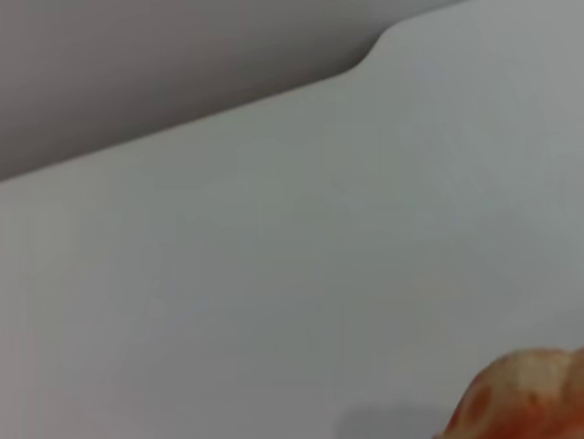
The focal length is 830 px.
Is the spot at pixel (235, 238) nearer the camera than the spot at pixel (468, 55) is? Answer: yep
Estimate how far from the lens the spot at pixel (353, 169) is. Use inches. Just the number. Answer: 14.9
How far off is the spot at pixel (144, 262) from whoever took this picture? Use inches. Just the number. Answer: 12.9
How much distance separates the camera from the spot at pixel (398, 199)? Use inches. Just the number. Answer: 14.5
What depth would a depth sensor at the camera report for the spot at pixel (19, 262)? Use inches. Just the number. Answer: 12.6
